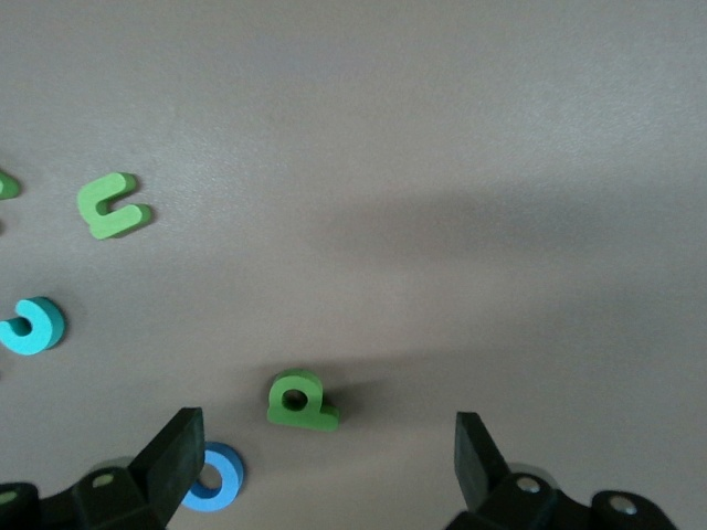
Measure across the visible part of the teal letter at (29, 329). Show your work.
True span ≈ 2.7 cm
Edge pixels: (11, 350), (55, 303)
Span in the image = √((55 - 11)² + (350 - 303)²) = 64 px
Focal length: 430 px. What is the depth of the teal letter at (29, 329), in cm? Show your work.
Depth = focal length × true span / span in the image = 430 × 2.7 / 64 = 18.1 cm
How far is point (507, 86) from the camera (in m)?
0.179
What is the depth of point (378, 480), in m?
0.207
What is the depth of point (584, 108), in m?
0.181
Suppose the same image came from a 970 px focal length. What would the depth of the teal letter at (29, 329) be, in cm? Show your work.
Depth = focal length × true span / span in the image = 970 × 2.7 / 64 = 40.9 cm
